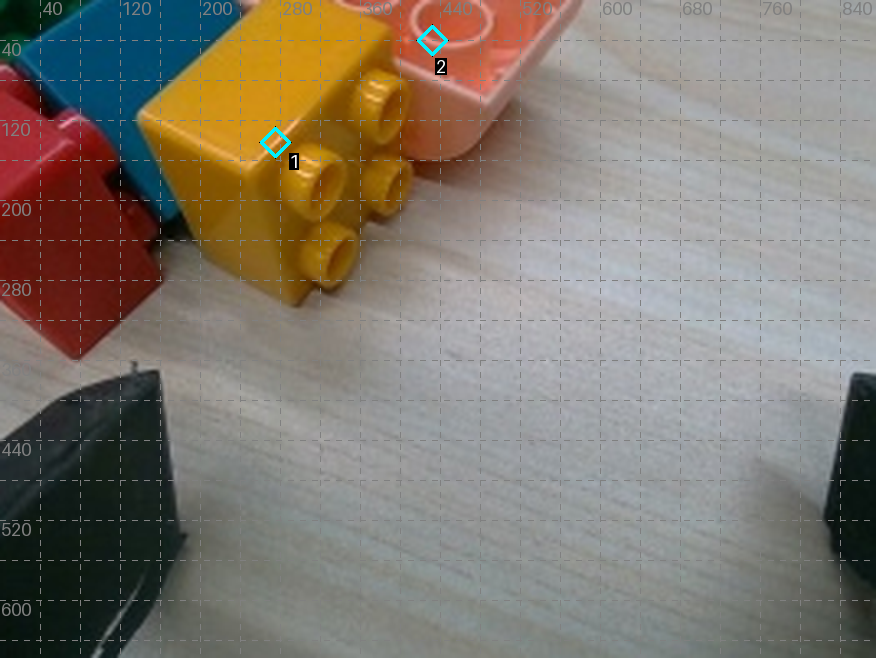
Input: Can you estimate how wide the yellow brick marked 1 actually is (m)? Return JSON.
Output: {"value_m": 0.040}
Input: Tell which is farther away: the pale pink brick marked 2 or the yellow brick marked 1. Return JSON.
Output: {"value": "pale pink brick"}
